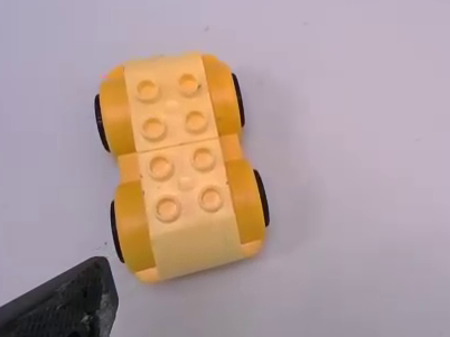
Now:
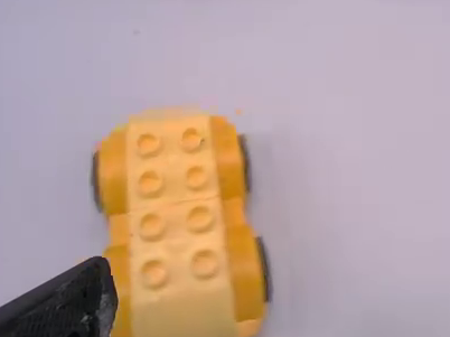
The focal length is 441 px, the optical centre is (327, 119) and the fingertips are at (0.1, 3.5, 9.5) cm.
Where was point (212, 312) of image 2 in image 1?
[219, 238]
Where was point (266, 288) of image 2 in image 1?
[265, 214]
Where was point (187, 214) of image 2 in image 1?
[191, 155]
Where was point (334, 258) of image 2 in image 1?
[322, 182]
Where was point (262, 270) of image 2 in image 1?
[260, 198]
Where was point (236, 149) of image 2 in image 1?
[230, 90]
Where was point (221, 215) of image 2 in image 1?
[221, 154]
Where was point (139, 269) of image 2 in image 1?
[153, 205]
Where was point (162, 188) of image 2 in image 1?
[166, 132]
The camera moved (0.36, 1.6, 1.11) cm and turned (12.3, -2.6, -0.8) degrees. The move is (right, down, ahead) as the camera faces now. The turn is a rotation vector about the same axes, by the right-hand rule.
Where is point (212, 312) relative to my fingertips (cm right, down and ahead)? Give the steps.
Same point in image 1: (219, 238)
Lens distortion: small
Corrected for the turn = (219, 238) rotated by (-12.3, 2.6, 0.8) degrees = (229, 344)
Shift in y = 344 - 312 = 32 px
Pixels from centre = 344 - 119 = 225 px
Depth = (focal length * move down - pixels from centre * move ahead) / shift = (441 * 1.6 - 225 * 1.11) / 32 = (705.6 - 249.75) / 32 = 455.85 / 32 = 14.2 cm
Right of the camera = (x - centre x) * depth / focal length = (212 - 327) * 14.2 / 441 = -3.7 cm
Down from the camera = (y - centre y) * depth / focal length = (312 - 119) * 14.2 / 441 = 6.2 cm
From the fingertips = (right, down, depth) - fingertips = (-3.7, 6.2, 14.2) - (0.1, 3.5, 9.5) = (-3.8, 2.7, 4.7) cm
Between the fingers? no
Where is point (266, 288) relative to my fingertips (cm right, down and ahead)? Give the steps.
Same point in image 1: (265, 214)
Lens distortion: small
Corrected for the turn = (265, 214) rotated by (-12.3, 2.6, 0.8) degrees = (279, 318)
Shift in y = 318 - 288 = 30 px
Pixels from centre = 318 - 119 = 199 px
Depth = (focal length * move down - pixels from centre * move ahead) / shift = (441 * 1.6 - 199 * 1.11) / 30 = (705.6 - 220.89) / 30 = 484.71 / 30 = 16.2 cm
Right of the camera = (x - centre x) * depth / focal length = (266 - 327) * 16.2 / 441 = -2.2 cm
Down from the camera = (y - centre y) * depth / focal length = (288 - 119) * 16.2 / 441 = 6.2 cm
From the fingertips = (right, down, depth) - fingertips = (-2.2, 6.2, 16.2) - (0.1, 3.5, 9.5) = (-2.3, 2.7, 6.7) cm
Between the fingers? no
